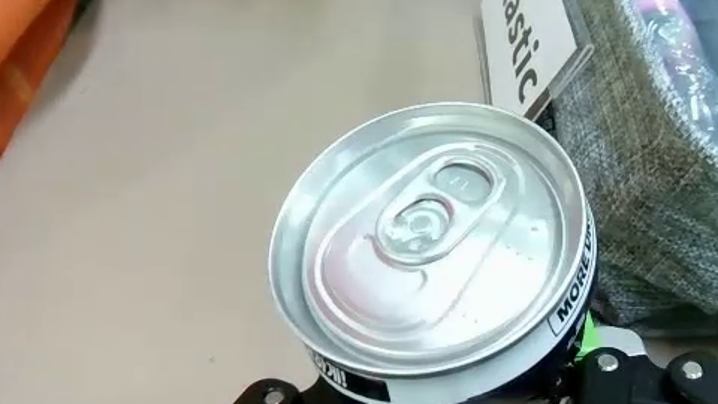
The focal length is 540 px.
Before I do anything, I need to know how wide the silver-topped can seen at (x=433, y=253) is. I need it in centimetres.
About 5.8 centimetres, judging by the image.

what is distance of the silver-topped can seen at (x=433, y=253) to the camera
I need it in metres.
Somewhere near 0.093 metres.

